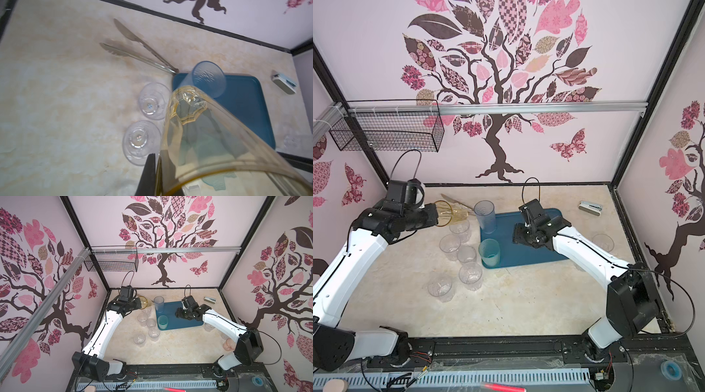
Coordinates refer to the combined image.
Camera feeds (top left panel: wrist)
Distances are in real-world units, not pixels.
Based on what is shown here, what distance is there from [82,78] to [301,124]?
2.763ft

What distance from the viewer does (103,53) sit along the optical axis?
0.353m

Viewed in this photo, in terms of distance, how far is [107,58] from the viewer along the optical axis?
1.162ft

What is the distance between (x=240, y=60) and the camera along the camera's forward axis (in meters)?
0.494

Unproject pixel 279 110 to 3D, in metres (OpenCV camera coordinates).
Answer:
(0.501, 0.047, 0.497)

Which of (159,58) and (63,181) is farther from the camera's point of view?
(159,58)

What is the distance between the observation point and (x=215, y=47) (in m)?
0.472

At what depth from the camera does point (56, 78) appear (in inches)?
12.20

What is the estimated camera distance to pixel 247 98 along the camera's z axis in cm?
46.0

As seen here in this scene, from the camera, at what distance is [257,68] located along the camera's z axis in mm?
513

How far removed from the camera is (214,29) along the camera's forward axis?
1.669ft

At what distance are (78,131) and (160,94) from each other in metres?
0.233

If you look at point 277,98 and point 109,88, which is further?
point 277,98

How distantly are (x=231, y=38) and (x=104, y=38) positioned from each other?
0.502 metres

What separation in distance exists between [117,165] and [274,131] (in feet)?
1.864

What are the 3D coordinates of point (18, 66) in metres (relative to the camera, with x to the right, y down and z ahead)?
(-0.334, -0.071, 0.294)

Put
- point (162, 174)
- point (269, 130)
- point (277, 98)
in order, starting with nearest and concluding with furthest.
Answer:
point (162, 174) → point (269, 130) → point (277, 98)

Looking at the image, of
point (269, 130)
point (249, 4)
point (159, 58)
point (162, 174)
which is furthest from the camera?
point (269, 130)

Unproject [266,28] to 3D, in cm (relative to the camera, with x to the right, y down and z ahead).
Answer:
(48.3, -28.6, 52.3)

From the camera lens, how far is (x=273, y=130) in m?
0.468

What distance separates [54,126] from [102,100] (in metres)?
0.118

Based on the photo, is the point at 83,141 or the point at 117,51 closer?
the point at 83,141

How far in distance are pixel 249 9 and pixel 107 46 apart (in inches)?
21.11
